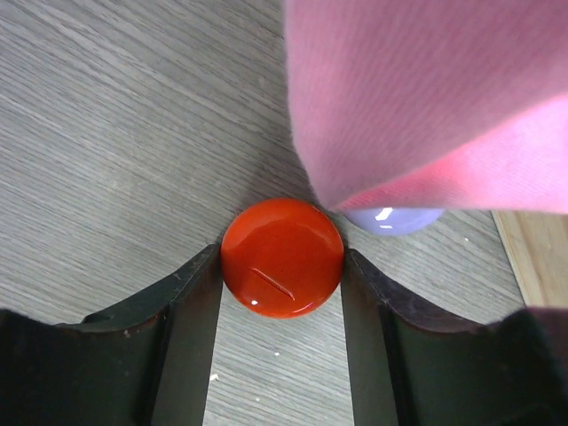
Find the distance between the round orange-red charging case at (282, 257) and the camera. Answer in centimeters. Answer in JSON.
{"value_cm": 12.9}
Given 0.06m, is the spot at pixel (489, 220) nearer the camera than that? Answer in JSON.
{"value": false}
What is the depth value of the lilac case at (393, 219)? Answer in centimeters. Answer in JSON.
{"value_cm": 12.6}
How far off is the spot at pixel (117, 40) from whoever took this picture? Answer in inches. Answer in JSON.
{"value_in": 4.8}
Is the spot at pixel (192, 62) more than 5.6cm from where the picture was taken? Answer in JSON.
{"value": true}
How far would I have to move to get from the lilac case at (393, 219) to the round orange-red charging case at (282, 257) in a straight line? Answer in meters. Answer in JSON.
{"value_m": 0.043}
